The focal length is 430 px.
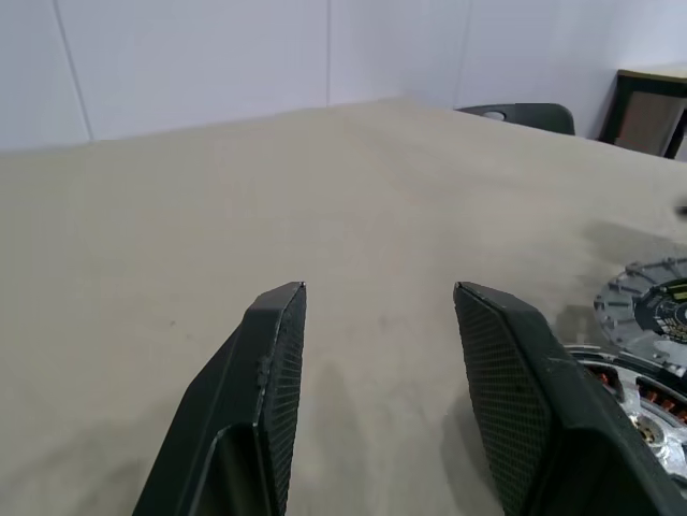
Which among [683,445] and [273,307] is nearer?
[273,307]

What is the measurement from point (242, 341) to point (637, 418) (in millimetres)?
166

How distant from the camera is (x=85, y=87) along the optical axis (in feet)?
1.88

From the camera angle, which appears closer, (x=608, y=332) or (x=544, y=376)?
(x=544, y=376)

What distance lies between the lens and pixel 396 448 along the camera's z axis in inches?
7.05

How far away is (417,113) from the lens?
0.82 m

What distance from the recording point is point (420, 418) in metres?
0.19

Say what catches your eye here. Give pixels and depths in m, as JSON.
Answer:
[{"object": "rotor", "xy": [648, 313], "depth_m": 0.211}, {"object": "housing", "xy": [633, 404], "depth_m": 0.166}]

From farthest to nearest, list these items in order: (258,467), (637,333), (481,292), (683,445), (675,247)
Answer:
(675,247), (637,333), (683,445), (481,292), (258,467)

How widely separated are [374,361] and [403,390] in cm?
2.3

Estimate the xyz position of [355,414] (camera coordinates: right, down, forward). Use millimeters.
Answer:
(6, 71, 193)

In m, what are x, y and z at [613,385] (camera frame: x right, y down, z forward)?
(0.116, 0.053, 0.178)

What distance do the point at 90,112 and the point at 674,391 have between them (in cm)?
69.5

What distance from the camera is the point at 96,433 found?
18.1cm

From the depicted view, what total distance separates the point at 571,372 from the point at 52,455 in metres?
0.20

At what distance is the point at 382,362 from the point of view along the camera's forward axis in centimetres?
22.1

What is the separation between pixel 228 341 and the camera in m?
0.07

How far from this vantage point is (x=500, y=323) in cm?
7.5
